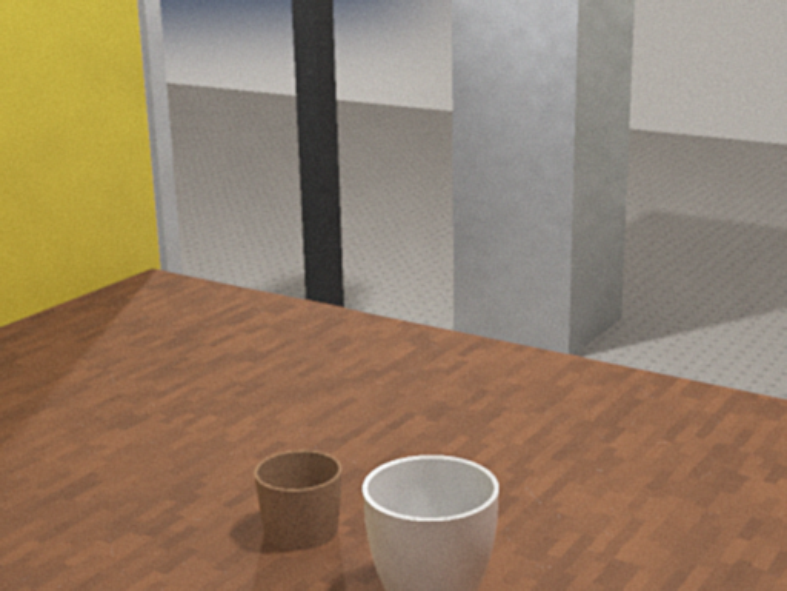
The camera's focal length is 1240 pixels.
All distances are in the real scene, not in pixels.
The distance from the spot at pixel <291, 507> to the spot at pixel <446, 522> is 123 mm.
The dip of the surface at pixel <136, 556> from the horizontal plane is 0°.
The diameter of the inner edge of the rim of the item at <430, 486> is 68 mm.
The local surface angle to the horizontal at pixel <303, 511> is 85°.
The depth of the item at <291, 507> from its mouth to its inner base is 34 mm.
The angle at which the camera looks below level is 19°.
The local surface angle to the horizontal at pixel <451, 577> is 78°.
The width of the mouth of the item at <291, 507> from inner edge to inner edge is 48 mm.
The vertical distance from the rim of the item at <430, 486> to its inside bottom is 60 mm.
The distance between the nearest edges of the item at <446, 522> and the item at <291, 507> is 45 mm.
